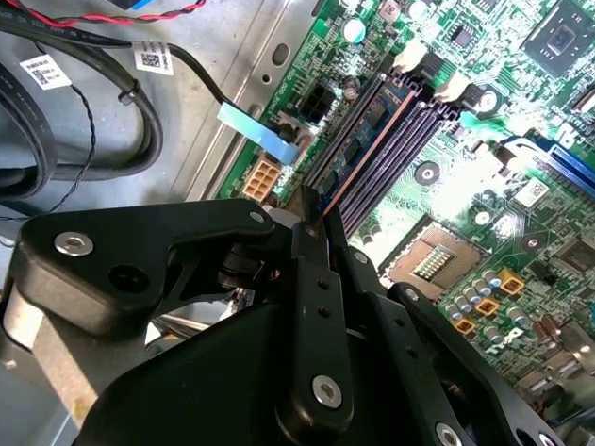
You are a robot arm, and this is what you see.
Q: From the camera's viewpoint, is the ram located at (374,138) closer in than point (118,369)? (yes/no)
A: no
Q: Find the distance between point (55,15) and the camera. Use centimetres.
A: 14.8 centimetres, roughly.
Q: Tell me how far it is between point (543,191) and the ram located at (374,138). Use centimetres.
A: That's roughly 9.3 centimetres.
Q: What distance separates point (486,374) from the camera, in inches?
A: Roughly 3.5 inches from the viewpoint.
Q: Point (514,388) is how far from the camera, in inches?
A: 10.1 inches or so.
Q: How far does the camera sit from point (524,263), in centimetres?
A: About 20.6 centimetres.
